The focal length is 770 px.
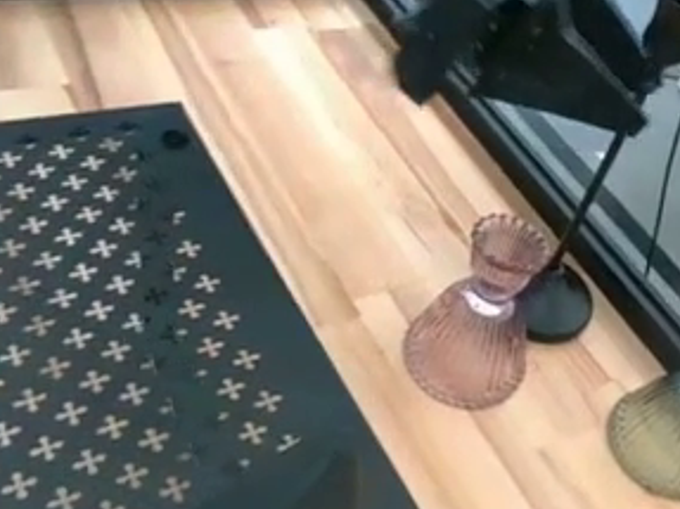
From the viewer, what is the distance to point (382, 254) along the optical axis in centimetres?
46.8

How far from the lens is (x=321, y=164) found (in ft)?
1.704

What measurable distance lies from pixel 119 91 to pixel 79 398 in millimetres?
359

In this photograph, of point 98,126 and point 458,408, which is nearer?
point 98,126

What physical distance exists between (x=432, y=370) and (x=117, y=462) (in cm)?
21.7

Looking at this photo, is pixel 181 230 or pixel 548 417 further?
pixel 548 417

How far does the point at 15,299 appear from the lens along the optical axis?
242mm

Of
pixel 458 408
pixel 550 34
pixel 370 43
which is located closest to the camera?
pixel 550 34

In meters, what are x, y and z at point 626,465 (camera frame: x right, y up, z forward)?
(0.149, -0.110, 0.376)

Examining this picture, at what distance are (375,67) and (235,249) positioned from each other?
37.8cm

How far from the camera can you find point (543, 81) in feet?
1.080

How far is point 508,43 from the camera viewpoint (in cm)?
31.6

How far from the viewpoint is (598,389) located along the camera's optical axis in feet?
1.357

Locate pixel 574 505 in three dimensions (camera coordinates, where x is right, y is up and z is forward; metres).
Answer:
(0.116, -0.125, 0.360)

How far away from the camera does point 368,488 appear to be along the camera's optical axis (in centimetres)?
20.8

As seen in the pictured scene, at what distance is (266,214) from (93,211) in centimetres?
21.0

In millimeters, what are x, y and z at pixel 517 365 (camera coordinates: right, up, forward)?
(95, -59, 398)

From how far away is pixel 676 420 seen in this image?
36.5 centimetres

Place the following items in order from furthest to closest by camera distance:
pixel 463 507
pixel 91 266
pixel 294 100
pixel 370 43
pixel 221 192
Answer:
pixel 370 43, pixel 294 100, pixel 463 507, pixel 221 192, pixel 91 266

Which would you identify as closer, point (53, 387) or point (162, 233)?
point (53, 387)

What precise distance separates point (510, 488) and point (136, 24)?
1.404 feet

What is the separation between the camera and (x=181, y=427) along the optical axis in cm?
21.6

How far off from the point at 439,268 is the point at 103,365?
26.9cm
